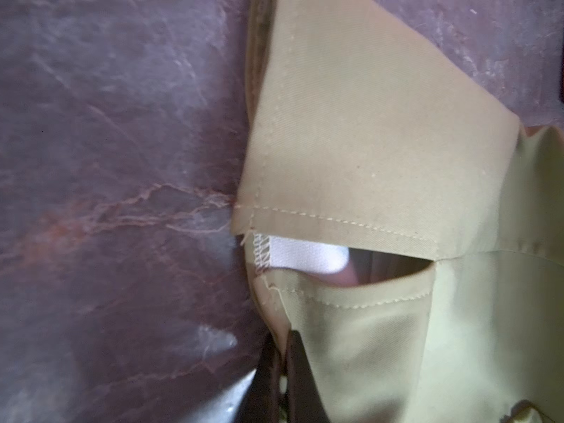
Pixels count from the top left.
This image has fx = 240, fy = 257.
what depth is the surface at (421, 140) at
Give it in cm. 10.0 centimeters
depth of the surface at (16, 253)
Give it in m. 0.063 meters
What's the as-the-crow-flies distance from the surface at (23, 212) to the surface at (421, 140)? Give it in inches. 5.4 inches
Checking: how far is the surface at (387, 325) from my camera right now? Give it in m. 0.093 meters
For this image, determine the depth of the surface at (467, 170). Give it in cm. 11.6 centimeters
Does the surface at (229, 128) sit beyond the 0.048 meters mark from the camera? Yes
